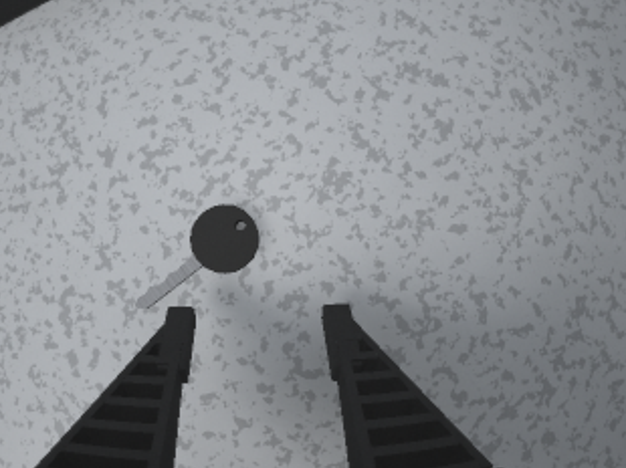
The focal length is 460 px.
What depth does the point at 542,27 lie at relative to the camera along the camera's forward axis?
7.41 inches

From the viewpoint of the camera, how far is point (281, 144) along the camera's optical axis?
181mm

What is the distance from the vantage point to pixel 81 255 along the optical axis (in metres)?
0.175

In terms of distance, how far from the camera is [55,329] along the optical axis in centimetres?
16.9

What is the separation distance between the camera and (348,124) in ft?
0.596

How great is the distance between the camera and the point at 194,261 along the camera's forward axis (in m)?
0.171

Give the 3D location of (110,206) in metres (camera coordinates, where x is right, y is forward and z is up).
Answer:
(-0.084, 0.178, 0.010)

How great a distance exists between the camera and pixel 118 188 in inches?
7.06

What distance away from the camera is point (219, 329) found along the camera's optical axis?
16.9cm
